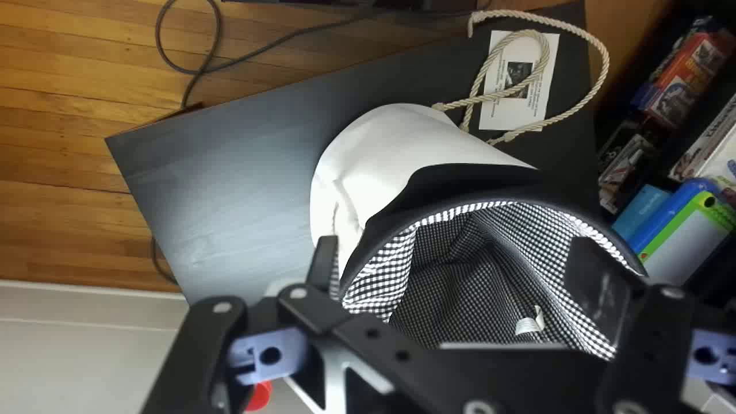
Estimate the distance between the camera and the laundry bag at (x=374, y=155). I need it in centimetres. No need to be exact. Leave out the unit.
56

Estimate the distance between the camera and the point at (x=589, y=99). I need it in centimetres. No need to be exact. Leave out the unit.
81

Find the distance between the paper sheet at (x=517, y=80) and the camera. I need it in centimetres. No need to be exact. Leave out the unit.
79

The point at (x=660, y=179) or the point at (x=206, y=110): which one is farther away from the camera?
point at (x=660, y=179)

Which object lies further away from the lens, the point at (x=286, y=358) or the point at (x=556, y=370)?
point at (x=286, y=358)

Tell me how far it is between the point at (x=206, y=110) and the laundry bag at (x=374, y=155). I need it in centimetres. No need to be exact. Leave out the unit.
38

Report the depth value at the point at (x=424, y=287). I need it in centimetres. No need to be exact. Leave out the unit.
83

